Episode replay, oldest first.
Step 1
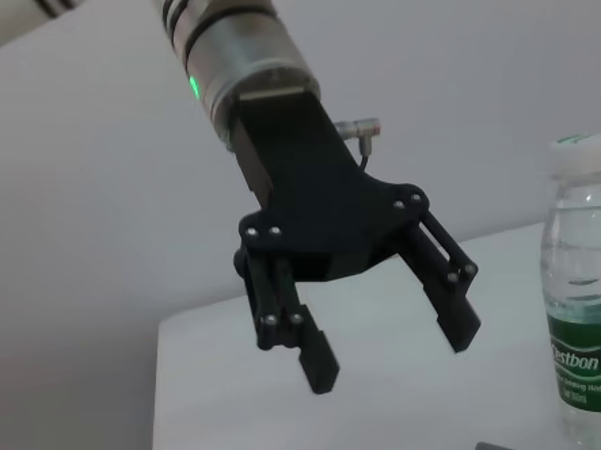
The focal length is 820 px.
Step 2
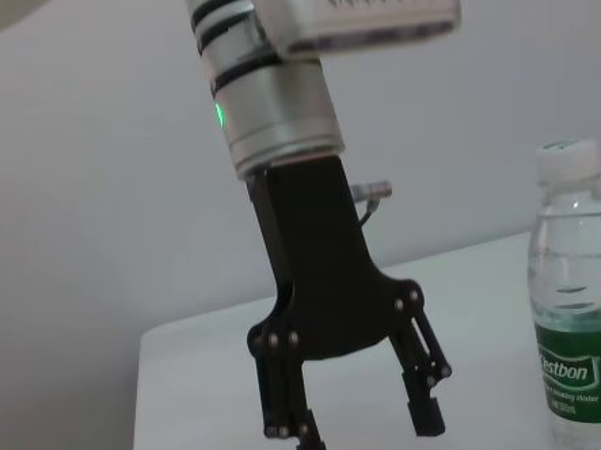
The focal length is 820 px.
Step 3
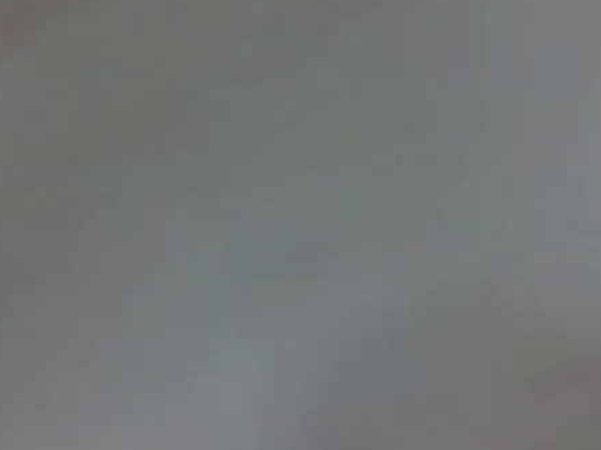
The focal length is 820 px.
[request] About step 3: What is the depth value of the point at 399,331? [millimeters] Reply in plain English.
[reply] Looking through the camera, the point at 399,331 is about 210 millimetres away.
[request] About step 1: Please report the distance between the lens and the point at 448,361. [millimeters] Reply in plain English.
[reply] Measured from the camera, the point at 448,361 is 631 millimetres away.
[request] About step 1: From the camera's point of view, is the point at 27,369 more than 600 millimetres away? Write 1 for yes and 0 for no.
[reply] 1
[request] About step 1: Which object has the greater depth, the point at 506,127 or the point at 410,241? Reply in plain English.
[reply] Depth comparison of the point at 506,127 and the point at 410,241: the farther is the point at 506,127.
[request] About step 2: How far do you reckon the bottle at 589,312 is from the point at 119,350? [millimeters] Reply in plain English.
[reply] The point at 119,350 lies at a distance from the bottle at 589,312 of about 596 millimetres.
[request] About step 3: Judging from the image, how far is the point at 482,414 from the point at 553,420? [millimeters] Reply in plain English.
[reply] Between the point at 482,414 and the point at 553,420, the distance is 18 millimetres.
